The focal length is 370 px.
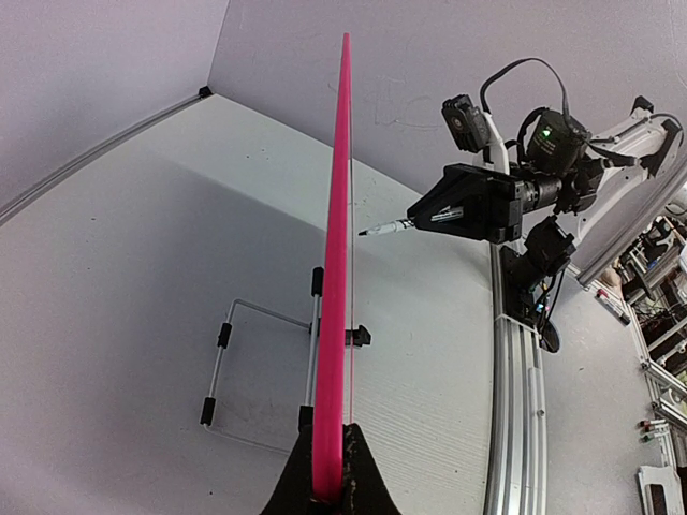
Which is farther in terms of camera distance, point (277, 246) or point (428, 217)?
point (277, 246)

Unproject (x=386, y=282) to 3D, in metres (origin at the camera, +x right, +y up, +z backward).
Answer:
(0.079, -0.047, -0.541)

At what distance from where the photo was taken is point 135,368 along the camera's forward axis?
320 millimetres

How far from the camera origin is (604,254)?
2.399 ft

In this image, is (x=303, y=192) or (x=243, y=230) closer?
(x=243, y=230)

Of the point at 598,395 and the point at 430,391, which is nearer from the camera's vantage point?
the point at 430,391

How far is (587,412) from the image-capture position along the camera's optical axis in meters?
0.490

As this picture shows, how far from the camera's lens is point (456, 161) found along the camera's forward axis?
74.4 centimetres

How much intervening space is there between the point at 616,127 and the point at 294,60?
24.76 inches

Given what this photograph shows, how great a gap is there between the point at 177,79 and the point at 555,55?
0.772 meters

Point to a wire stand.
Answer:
(257,365)

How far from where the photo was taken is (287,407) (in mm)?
356

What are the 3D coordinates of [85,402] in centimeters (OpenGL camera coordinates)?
(-23.8, -14.5, -27.3)

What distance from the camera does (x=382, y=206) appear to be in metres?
0.682

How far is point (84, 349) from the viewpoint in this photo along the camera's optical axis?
0.307 m

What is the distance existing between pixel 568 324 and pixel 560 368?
0.142 meters

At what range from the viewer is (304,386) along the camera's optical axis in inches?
14.93

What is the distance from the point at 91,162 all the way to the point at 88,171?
0.91 inches
